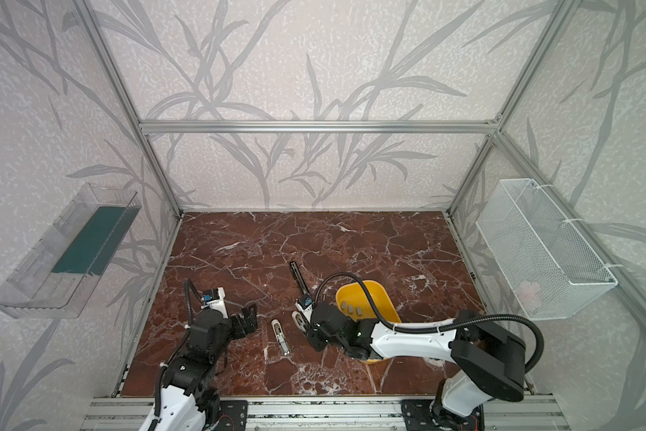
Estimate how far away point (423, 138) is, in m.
1.030
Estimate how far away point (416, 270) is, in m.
1.059
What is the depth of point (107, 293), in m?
0.845
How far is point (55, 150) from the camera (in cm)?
66.6
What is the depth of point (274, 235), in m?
1.157
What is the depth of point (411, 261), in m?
1.078
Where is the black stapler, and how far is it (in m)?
(296, 272), 1.017 m
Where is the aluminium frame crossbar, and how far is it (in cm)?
(146, 126), 95.1 cm
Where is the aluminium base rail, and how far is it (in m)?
(100, 417), 0.767 m
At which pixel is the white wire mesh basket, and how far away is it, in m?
(547, 279), 0.774 m
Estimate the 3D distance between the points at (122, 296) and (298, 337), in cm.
57.4
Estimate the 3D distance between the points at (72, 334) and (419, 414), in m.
0.911
